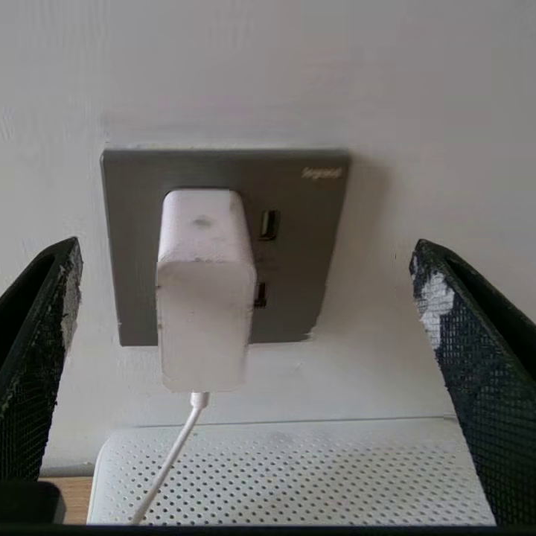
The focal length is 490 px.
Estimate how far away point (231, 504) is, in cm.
22.4
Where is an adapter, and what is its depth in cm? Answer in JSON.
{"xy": [206, 298], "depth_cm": 13.9}
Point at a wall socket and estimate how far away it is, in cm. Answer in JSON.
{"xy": [316, 223], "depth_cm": 17.9}
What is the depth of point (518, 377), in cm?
8.1
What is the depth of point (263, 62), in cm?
15.4
